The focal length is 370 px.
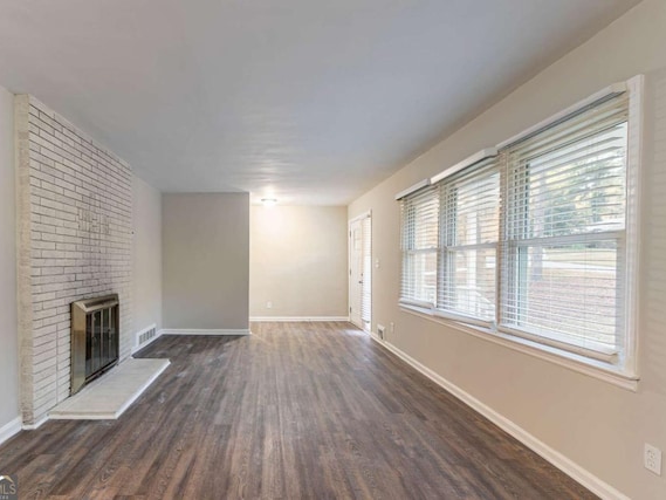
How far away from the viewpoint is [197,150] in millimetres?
3880

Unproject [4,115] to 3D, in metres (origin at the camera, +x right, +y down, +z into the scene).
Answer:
(-2.31, -0.94, 2.49)

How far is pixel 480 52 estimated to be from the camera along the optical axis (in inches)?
84.3

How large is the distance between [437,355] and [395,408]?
2.95 ft

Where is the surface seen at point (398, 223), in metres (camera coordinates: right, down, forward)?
(0.88, -0.37, 5.06)

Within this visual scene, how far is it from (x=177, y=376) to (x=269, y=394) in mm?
1180

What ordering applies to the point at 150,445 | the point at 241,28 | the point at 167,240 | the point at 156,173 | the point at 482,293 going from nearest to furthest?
the point at 241,28 → the point at 150,445 → the point at 482,293 → the point at 156,173 → the point at 167,240

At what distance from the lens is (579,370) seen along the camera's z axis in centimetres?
211

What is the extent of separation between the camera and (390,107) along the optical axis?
2.86m

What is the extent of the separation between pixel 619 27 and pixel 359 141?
2.08m

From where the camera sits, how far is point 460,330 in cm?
340

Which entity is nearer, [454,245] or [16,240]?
[16,240]

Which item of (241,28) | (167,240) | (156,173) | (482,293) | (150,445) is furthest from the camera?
(167,240)

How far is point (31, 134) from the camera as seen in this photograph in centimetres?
265

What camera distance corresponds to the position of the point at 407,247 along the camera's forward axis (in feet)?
15.6

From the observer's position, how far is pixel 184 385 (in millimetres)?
3659

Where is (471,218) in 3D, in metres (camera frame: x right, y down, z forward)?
(1.22, -0.28, 3.33)

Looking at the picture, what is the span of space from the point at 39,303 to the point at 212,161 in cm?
230

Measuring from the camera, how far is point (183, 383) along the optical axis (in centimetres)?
373

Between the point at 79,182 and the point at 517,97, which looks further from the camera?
the point at 79,182

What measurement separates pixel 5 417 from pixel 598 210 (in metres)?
3.96

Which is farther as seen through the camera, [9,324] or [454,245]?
[454,245]

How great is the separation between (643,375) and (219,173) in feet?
15.2
